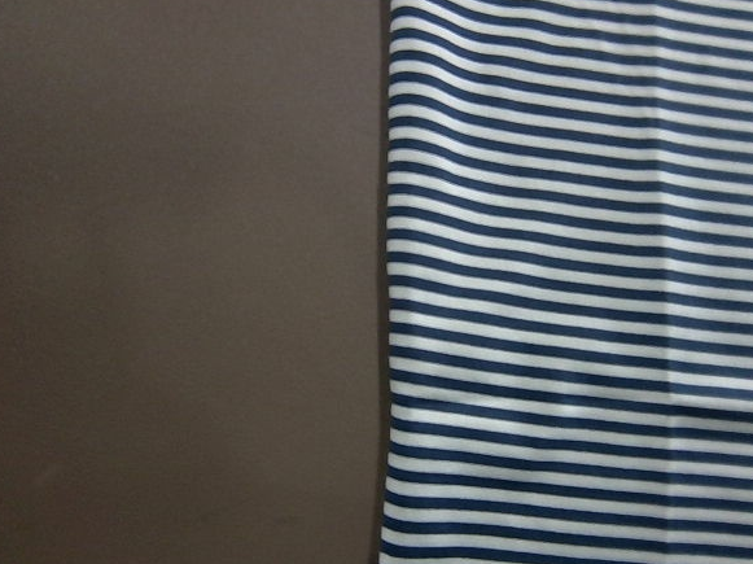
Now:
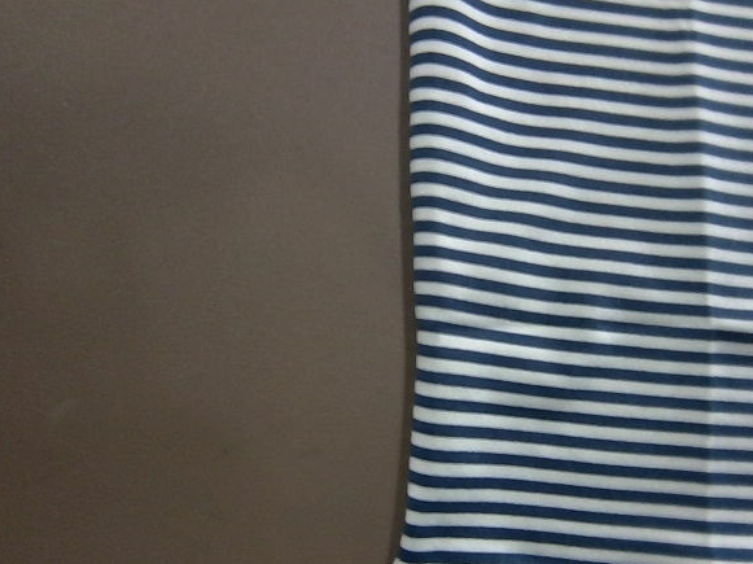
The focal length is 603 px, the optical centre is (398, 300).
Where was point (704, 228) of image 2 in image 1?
[665, 307]
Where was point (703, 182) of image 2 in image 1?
[664, 262]
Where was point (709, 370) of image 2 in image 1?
[669, 443]
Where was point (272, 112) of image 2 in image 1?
[258, 183]
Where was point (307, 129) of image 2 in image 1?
[291, 200]
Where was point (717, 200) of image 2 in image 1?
[678, 280]
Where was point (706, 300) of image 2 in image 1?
[667, 376]
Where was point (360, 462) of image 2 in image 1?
[334, 525]
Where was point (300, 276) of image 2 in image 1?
[280, 343]
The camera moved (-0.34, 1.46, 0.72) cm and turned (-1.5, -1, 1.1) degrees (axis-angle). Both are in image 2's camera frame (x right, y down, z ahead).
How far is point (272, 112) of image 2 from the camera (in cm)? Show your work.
Same point in image 1: (258, 183)
Lens distortion: small
With the camera's turn undone = (258, 183) rotated by (1.5, 1, -1.1) degrees = (266, 170)
Disparity in y = 170 - 112 = 58 px
Pixels from centre = 170 - 300 = -130 px
Depth = (focal length * move down - pixels from centre * move ahead) / disparity = (603 * 1.46 - (-130) * 0.72) / 58 = (880.38 - (-93.6)) / 58 = 973.98 / 58 = 16.8 cm
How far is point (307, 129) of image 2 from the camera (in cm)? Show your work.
Same point in image 1: (291, 200)
Lens distortion: small
With the camera's turn undone = (291, 200) rotated by (1.5, 1, -1.1) degrees = (299, 186)
Disparity in y = 186 - 129 = 57 px
Pixels from centre = 186 - 300 = -114 px
Depth = (focal length * move down - pixels from centre * move ahead) / disparity = (603 * 1.46 - (-114) * 0.72) / 57 = (880.38 - (-82.08)) / 57 = 962.46 / 57 = 16.9 cm
